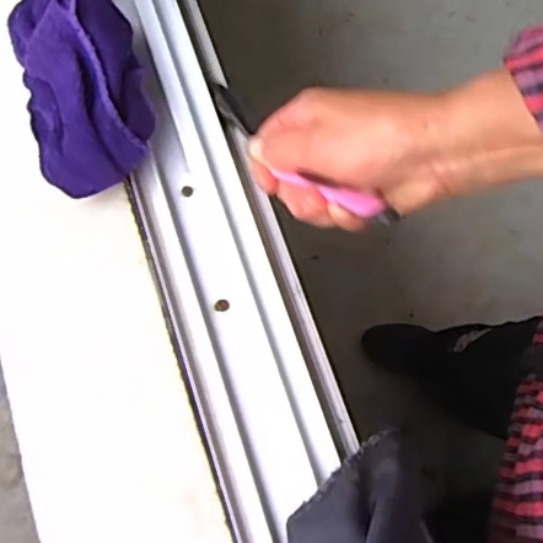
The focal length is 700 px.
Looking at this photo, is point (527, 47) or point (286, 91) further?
point (286, 91)

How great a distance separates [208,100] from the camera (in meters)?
0.437

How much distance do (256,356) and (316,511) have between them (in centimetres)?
9.2

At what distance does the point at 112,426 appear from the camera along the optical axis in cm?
41.6

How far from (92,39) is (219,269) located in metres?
0.157

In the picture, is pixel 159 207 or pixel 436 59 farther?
pixel 436 59

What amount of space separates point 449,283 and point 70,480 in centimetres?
108.5

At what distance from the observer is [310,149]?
37.1cm

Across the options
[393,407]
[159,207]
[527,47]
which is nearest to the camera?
[527,47]

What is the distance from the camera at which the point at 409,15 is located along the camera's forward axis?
153.2 cm

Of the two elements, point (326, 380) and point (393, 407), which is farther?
point (393, 407)

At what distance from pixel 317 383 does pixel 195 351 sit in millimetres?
75

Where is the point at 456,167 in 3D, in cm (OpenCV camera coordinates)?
(9.4, -5.3, 34.8)

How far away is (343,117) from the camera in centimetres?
35.9

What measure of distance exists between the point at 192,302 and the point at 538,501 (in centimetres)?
24.9

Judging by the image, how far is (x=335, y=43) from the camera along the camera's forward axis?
154.1cm

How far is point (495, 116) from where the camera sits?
33.4cm

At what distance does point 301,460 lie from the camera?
1.256 feet

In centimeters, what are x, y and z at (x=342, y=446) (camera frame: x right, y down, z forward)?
(3.8, 9.1, 37.6)

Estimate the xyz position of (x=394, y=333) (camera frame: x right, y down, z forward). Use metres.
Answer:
(0.236, 0.117, 1.338)

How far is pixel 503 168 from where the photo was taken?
1.132 ft

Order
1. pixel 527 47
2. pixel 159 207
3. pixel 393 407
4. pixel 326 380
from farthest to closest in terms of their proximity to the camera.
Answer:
pixel 393 407 > pixel 159 207 > pixel 326 380 > pixel 527 47

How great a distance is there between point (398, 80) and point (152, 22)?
1170mm
